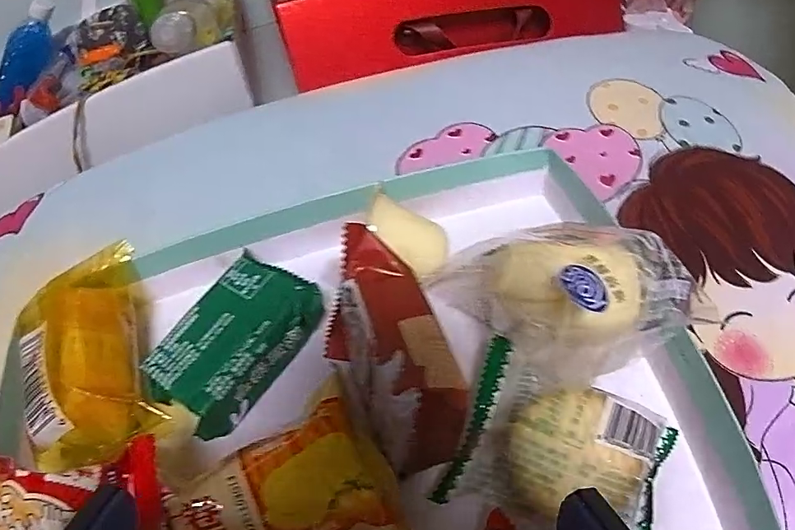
**Question:** If this photo were flipped upside down, would the green pack located at x=236, y=354 appear below the orange pack located at x=302, y=502?
**Answer:** yes

**Question:** Suppose the yellow pack located at x=80, y=362 leans over sideways onto the orange pack located at x=302, y=502. Which side of the yellow pack located at x=80, y=362 should be propped, right or left, camera's view?
**Answer:** right

**Question:** If someone said the yellow pack located at x=80, y=362 is to the right of the green pack located at x=236, y=354 in this photo, would they be wrong?
**Answer:** yes

**Question:** Using the usual image convention with the origin at the top-left corner, which has a smaller row index: the yellow pack located at x=80, y=362 or the orange pack located at x=302, y=502?
**Answer:** the yellow pack

